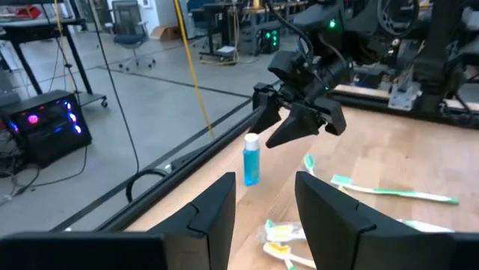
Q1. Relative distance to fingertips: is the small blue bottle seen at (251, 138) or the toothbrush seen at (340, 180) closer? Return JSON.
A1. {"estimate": "small blue bottle"}

